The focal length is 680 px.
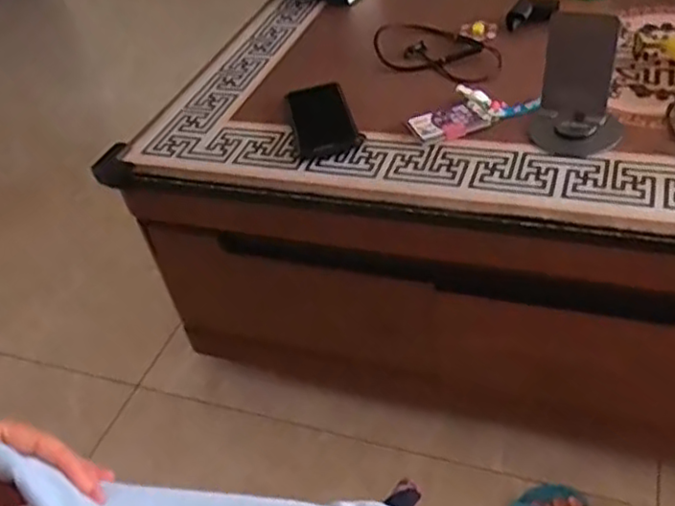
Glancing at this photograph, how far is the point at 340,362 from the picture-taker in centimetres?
103.4

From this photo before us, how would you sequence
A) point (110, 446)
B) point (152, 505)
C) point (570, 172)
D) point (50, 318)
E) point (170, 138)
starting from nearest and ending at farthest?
point (152, 505) → point (570, 172) → point (170, 138) → point (110, 446) → point (50, 318)

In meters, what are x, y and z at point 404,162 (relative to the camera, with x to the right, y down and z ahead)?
(0.076, -0.104, 0.777)

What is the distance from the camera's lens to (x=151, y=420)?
107.5 centimetres

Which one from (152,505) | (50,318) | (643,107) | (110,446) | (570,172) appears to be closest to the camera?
(152,505)

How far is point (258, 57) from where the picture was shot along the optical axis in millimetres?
1023

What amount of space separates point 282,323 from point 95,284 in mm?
513

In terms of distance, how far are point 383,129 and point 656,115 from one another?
317 millimetres

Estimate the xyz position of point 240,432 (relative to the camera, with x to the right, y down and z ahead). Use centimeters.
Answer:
(-15.0, 27.7, 104.0)

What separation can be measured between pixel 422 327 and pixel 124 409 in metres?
0.529

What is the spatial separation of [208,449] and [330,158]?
507mm

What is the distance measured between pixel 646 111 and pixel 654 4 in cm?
28.6

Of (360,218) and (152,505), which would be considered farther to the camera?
(360,218)

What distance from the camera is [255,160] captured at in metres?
0.830

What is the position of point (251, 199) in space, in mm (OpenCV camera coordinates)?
(-100, -62, 791)

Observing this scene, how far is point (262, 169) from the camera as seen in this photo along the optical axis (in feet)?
2.690

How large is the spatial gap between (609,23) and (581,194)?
0.552 feet

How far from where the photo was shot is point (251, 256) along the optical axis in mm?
912

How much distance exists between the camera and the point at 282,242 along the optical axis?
33.66 inches

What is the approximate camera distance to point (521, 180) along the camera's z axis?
28.56 inches

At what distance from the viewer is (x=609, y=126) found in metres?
0.744

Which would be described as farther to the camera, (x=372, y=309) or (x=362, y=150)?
(x=372, y=309)

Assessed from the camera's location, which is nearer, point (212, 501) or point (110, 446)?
point (212, 501)
